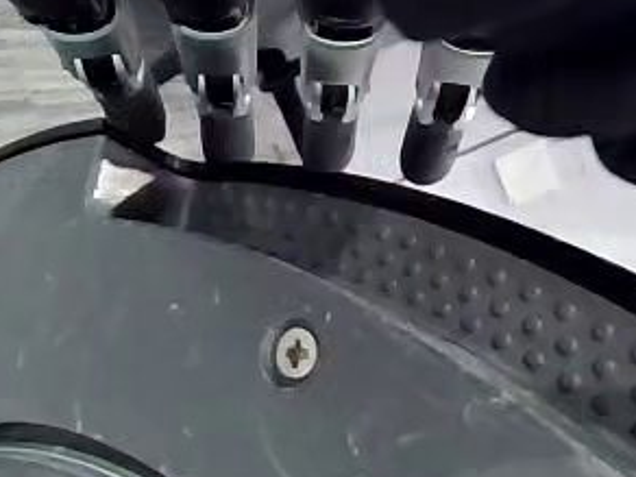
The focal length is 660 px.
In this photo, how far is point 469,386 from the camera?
9.0 cm

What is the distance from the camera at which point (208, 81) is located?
13.0 cm

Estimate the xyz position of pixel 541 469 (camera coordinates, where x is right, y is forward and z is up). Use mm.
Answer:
(29, 83, -30)

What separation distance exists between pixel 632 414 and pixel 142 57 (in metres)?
0.104

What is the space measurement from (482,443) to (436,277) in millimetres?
26

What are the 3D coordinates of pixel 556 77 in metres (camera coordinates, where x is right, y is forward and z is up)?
(0.027, 0.074, 0.018)

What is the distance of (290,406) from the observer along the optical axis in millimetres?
100

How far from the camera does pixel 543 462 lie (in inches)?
3.26

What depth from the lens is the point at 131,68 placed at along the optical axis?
0.410ft

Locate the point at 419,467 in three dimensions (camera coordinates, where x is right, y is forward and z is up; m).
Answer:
(0.014, 0.088, -0.031)

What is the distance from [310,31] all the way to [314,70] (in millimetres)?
12

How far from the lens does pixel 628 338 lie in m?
0.086

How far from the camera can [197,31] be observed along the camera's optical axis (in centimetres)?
12.0

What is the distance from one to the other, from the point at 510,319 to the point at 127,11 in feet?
0.272

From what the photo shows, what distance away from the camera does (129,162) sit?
0.133m

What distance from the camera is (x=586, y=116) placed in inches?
2.96

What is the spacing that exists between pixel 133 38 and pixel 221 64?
1.6cm

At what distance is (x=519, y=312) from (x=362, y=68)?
0.061m
